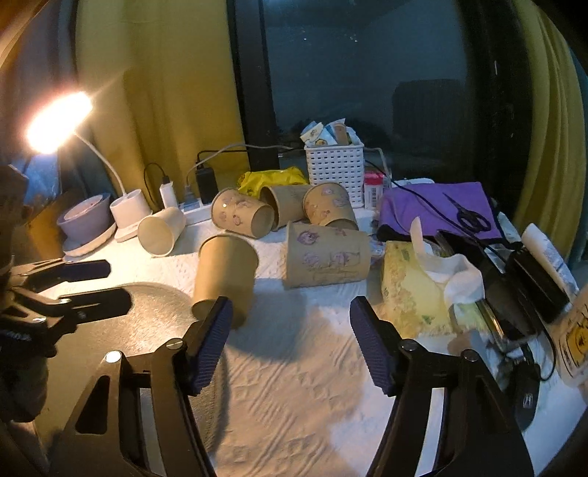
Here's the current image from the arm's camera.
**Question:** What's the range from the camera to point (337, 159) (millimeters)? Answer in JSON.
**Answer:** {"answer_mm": 352}

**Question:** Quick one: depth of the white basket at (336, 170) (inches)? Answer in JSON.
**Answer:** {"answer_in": 14.3}

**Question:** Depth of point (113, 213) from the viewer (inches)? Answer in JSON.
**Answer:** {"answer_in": 15.7}

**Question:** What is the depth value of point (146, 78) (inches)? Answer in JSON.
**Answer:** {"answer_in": 11.8}

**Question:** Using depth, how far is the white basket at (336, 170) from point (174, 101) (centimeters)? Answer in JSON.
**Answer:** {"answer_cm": 34.0}

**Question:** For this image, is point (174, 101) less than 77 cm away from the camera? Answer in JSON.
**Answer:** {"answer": true}

